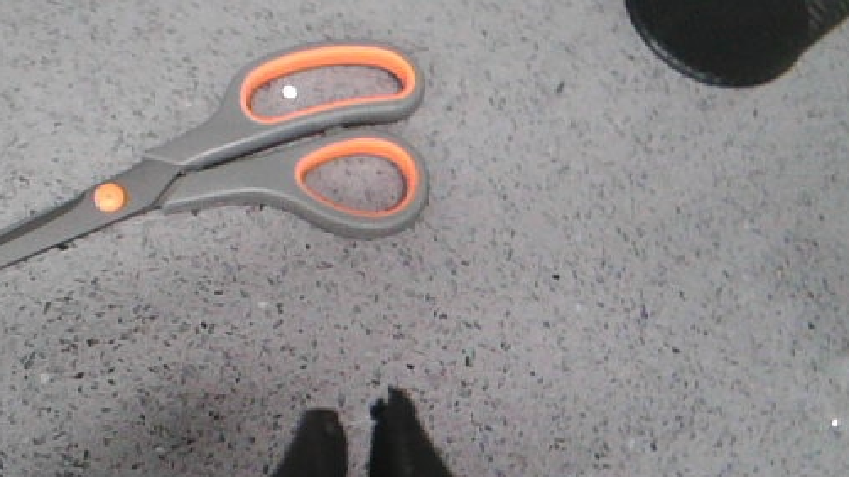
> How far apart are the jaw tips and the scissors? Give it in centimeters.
It measures 19.5 centimetres.
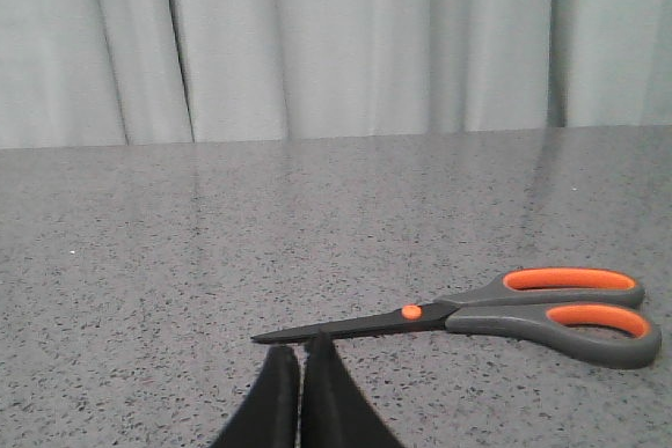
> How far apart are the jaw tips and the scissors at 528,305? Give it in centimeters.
It measures 21.8 centimetres.
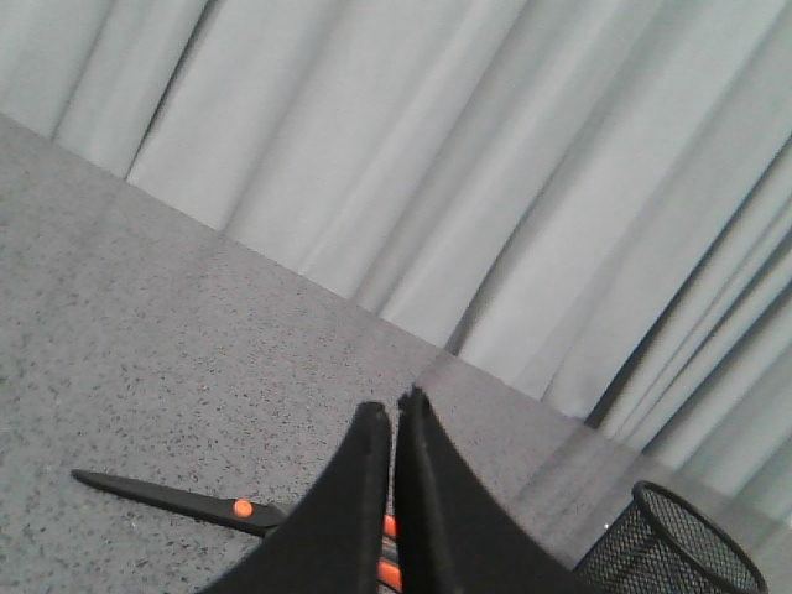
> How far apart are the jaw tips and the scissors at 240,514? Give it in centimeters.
It measures 22.3 centimetres.
